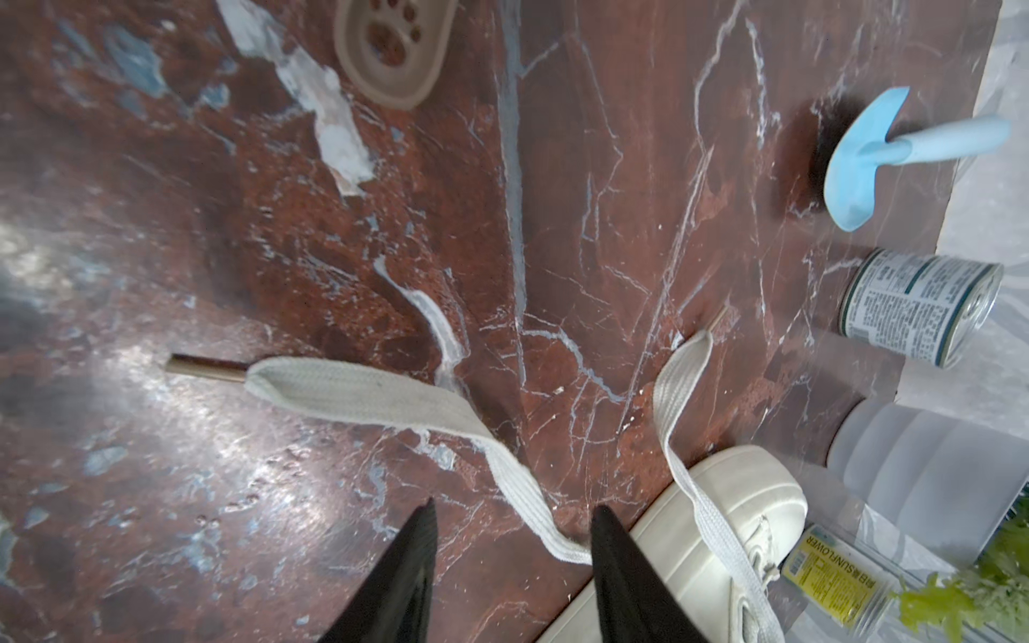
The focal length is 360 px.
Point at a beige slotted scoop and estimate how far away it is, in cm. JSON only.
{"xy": [391, 36], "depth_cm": 8.2}
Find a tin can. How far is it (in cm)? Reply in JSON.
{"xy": [916, 302], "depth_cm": 25.9}
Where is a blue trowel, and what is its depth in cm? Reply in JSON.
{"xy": [855, 152], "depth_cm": 20.2}
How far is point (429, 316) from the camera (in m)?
0.126
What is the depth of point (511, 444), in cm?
16.4
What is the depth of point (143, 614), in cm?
11.0
